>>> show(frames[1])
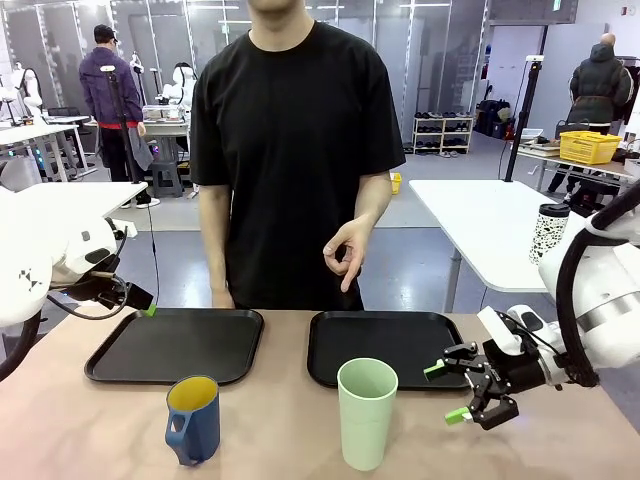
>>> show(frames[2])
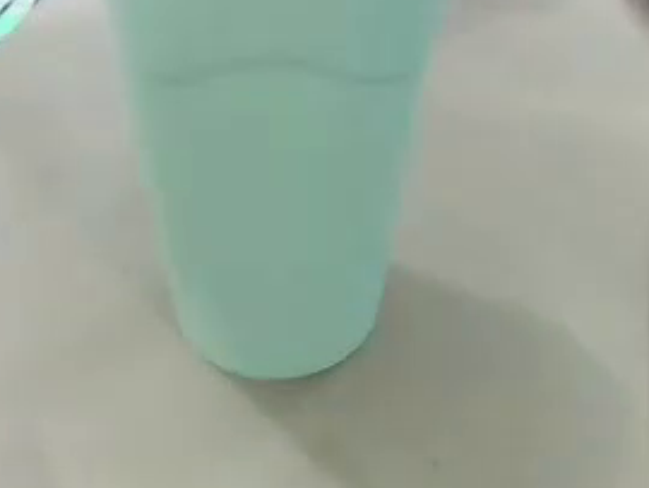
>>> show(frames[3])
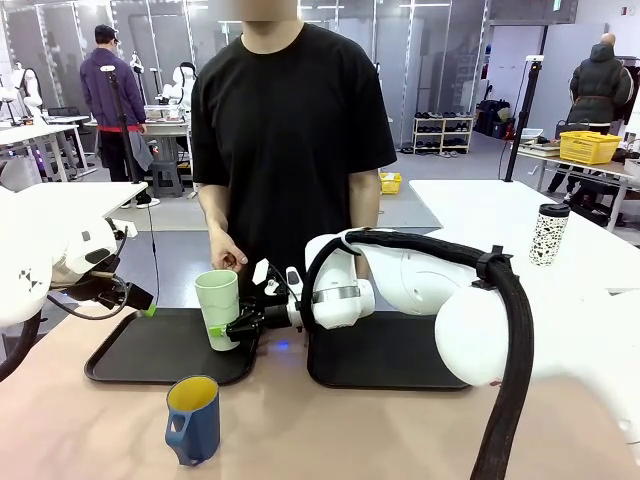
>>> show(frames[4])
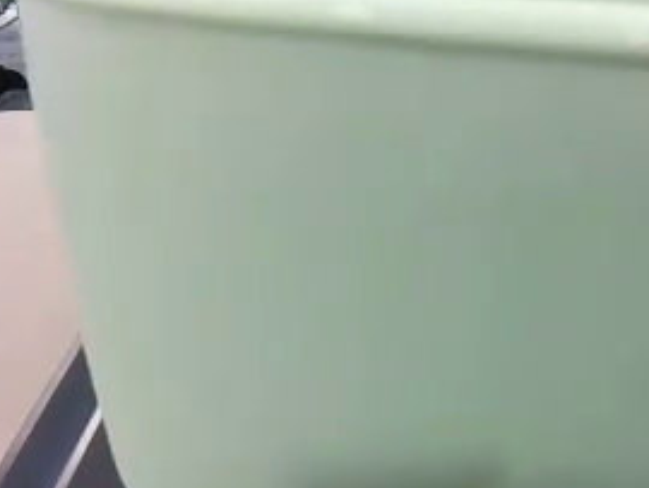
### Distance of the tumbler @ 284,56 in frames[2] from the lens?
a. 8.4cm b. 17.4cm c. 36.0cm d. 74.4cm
b

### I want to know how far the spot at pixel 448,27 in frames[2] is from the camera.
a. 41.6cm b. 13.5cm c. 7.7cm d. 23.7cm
a

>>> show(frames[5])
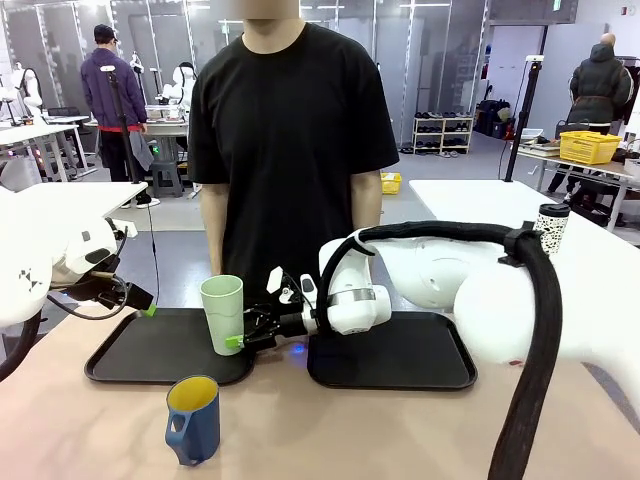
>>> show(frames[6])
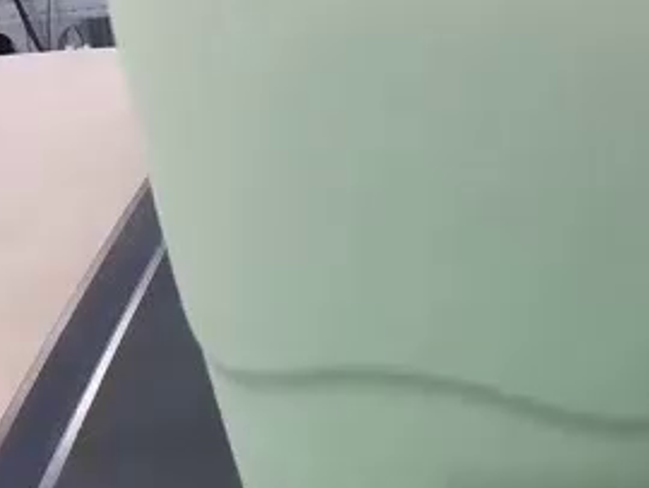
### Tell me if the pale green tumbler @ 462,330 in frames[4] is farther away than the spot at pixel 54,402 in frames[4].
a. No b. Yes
a

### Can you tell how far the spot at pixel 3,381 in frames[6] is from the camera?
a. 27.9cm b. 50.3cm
a

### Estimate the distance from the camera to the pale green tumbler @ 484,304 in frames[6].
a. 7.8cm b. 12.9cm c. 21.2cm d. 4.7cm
a

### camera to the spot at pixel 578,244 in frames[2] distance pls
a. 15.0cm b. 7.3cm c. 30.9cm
c

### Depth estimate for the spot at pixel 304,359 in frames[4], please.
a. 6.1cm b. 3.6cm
a

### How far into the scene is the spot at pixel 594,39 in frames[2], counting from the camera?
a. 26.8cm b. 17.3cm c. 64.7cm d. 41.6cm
d

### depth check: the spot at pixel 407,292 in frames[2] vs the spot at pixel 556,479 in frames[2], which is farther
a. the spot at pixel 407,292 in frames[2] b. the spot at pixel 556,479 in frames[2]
a

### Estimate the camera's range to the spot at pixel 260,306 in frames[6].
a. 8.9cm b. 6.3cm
a

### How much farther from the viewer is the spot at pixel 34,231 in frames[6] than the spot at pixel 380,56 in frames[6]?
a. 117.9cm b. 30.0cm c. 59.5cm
b

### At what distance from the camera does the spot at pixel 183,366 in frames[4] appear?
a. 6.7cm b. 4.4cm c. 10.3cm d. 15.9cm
a

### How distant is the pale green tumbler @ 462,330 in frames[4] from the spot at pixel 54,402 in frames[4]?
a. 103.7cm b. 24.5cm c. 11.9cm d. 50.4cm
b

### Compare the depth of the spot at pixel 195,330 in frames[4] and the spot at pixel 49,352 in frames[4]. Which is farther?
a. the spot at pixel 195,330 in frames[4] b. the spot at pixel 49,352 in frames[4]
b

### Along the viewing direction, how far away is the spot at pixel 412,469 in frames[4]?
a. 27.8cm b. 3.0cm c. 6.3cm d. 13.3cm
c

